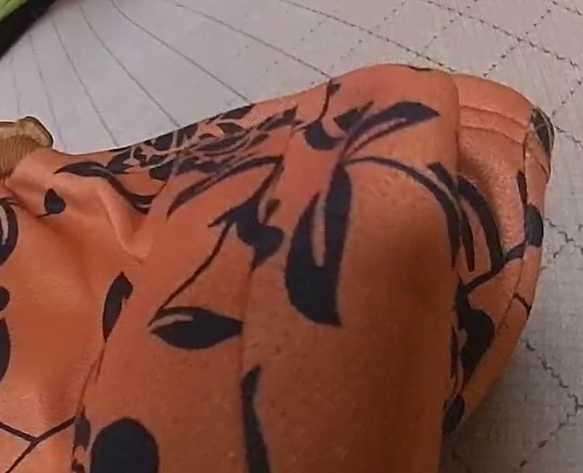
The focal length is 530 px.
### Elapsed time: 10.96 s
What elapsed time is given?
The elapsed time given is 10.96 s.

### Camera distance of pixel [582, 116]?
Looks like 16.0 centimetres.

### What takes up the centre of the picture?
Orange fabric with a dark plant print

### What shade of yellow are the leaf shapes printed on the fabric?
The printed leaf shapes are not yellow; they are dark, close to black.

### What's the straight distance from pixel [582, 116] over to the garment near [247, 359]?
I get 15.6 centimetres.

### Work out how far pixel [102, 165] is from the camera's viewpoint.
It's 18.6 centimetres away.

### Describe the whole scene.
A folded or bunched piece of orange fabric with a dark botanical print fills much of the view. It lies on a pale surface marked with thin dark lines that look like stitching. A bit of tan material shows at the left edge, and something green and black is in the top left corner.

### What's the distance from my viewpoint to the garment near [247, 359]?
Roughly 6.4 centimetres.

